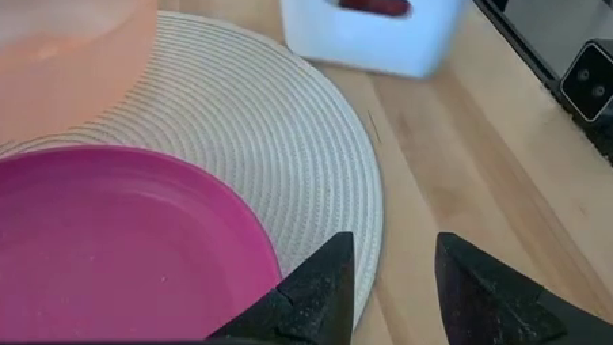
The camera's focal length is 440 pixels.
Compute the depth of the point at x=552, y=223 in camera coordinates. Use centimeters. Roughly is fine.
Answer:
25
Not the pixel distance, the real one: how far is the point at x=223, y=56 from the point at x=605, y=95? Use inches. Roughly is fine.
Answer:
11
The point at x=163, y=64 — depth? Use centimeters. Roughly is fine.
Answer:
33
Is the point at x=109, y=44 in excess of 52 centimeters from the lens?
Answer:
No
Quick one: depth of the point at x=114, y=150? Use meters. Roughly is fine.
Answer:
0.24
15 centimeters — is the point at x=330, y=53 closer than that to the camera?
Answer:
No
